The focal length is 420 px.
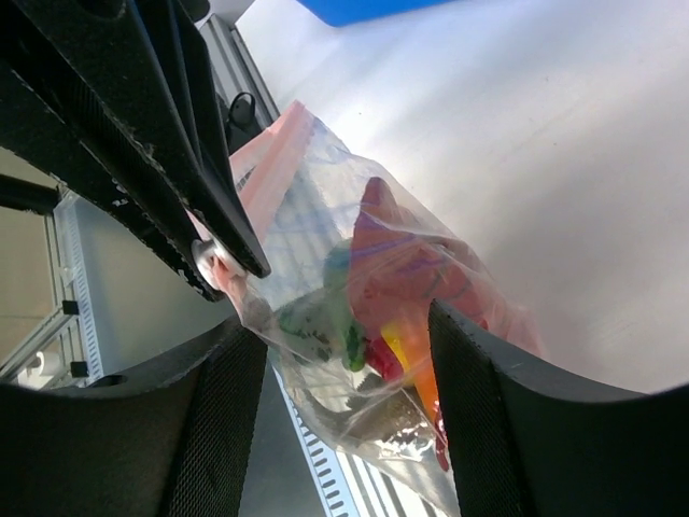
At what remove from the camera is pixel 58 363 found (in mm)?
777

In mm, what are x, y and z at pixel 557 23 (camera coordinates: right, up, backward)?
(205, 235, -410)

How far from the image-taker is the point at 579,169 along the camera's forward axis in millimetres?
378

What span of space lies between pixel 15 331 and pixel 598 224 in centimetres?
165.6

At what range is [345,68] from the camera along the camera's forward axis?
0.542m

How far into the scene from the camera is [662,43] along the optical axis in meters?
0.361

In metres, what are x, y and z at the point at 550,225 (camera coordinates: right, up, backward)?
(0.184, 0.033, -0.383)

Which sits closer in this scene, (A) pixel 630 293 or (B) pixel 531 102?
(A) pixel 630 293

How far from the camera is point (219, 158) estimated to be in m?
0.133

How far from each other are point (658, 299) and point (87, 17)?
39.7 cm

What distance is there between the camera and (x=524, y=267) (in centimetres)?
38.8

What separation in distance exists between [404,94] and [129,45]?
0.448m

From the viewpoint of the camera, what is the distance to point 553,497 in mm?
62

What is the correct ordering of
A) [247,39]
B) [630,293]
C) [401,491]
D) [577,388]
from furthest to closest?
[247,39], [401,491], [630,293], [577,388]

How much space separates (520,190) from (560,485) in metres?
0.380

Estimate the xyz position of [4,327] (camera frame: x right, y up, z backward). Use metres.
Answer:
(-1.146, -0.221, -1.384)

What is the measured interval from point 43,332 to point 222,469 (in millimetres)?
905

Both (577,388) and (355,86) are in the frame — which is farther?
(355,86)

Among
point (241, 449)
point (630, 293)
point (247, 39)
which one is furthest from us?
point (247, 39)

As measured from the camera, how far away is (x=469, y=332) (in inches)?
4.28

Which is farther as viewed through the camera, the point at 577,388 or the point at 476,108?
the point at 476,108

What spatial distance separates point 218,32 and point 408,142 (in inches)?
17.34

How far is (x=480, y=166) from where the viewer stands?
42.6cm
